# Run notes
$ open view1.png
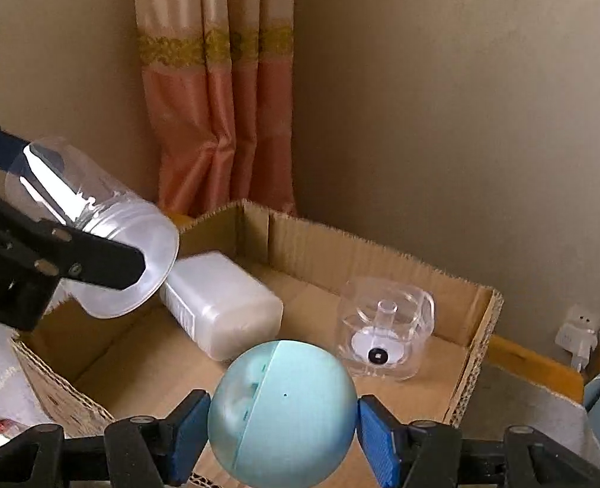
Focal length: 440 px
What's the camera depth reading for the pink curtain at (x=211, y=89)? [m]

roughly 0.634 m

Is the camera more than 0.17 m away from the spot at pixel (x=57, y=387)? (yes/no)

yes

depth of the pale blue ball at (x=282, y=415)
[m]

roughly 0.122 m

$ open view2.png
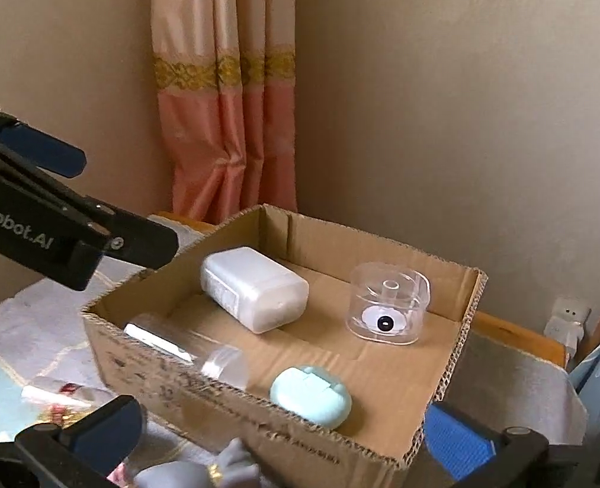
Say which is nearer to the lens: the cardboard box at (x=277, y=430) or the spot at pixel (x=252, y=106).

the cardboard box at (x=277, y=430)

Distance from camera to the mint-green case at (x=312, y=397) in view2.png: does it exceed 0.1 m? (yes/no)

yes

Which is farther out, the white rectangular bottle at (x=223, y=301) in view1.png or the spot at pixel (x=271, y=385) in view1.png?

the white rectangular bottle at (x=223, y=301) in view1.png

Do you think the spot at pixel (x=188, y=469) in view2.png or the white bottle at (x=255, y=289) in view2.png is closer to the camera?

the spot at pixel (x=188, y=469) in view2.png

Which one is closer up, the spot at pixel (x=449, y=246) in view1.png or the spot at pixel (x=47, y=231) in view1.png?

the spot at pixel (x=47, y=231) in view1.png

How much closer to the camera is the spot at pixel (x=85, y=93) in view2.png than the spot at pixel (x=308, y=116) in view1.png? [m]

0.302 m

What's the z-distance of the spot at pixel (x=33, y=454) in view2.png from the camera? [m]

roughly 0.068 m

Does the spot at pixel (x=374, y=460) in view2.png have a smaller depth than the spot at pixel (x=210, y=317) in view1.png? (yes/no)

yes

